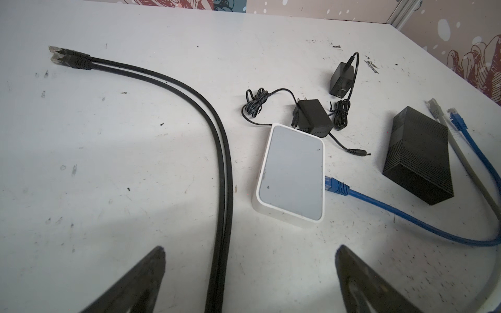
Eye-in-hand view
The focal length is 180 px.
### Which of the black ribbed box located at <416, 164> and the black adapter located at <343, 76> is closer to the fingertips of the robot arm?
the black ribbed box

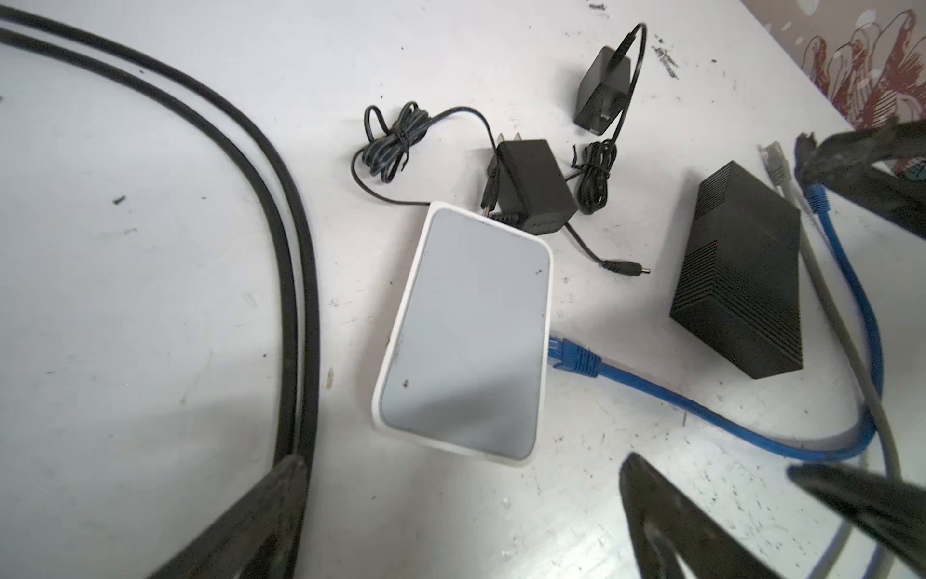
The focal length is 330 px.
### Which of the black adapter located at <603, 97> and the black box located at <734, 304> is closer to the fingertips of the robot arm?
the black box

